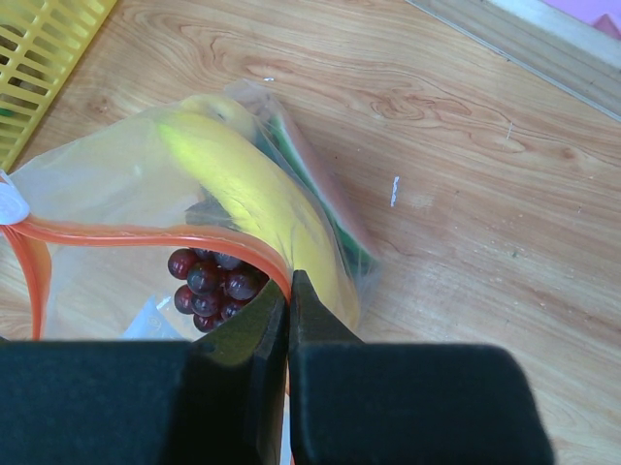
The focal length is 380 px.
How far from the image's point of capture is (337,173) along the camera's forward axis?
1.094ft

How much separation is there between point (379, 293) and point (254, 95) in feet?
0.693

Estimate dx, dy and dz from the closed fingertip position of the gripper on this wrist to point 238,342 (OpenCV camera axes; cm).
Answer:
(-0.8, 0.4, -7.0)

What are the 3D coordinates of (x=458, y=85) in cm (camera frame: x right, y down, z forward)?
(12.6, -12.1, 31.3)

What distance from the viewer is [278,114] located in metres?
0.338

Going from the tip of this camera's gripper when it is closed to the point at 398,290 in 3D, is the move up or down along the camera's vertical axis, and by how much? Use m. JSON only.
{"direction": "down", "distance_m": 0.031}

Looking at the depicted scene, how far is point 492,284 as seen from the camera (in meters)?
0.303

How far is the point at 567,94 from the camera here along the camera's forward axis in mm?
295

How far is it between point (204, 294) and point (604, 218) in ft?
0.983

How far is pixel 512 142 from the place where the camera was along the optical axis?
303 mm

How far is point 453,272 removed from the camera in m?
0.310

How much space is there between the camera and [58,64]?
14.60 inches

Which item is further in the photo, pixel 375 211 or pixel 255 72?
pixel 255 72

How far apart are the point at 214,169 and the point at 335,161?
163 millimetres

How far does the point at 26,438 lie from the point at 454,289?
0.316 m

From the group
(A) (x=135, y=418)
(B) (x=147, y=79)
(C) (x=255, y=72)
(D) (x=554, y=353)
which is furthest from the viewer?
(B) (x=147, y=79)

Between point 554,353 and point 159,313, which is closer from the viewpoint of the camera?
point 554,353

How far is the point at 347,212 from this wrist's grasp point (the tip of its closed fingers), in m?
0.181

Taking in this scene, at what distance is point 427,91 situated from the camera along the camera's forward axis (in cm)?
31.9

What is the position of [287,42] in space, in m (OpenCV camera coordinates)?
(-0.019, -0.174, 0.347)

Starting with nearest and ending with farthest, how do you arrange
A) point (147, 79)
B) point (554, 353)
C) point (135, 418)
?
point (135, 418)
point (554, 353)
point (147, 79)

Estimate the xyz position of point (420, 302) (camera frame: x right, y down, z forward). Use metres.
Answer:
(0.094, 0.061, 0.315)

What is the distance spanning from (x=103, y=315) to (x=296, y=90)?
294 millimetres

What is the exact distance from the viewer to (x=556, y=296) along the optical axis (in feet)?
0.960

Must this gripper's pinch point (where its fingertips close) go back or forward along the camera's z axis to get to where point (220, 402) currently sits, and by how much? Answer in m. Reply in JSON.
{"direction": "back", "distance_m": 0.103}

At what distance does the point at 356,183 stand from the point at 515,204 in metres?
0.129

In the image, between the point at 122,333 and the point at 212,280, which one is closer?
the point at 212,280
